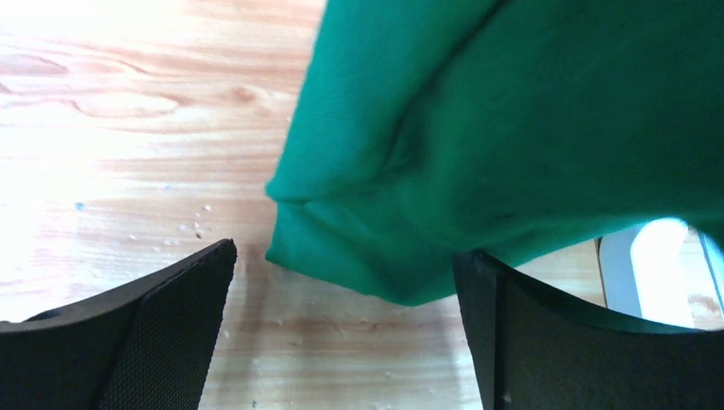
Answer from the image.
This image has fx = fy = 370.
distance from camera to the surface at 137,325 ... 0.083m.
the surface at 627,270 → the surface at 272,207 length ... 0.177m.
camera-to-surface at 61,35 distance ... 0.174m.
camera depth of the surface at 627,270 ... 0.182m.
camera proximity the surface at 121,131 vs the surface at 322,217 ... The surface at 322,217.
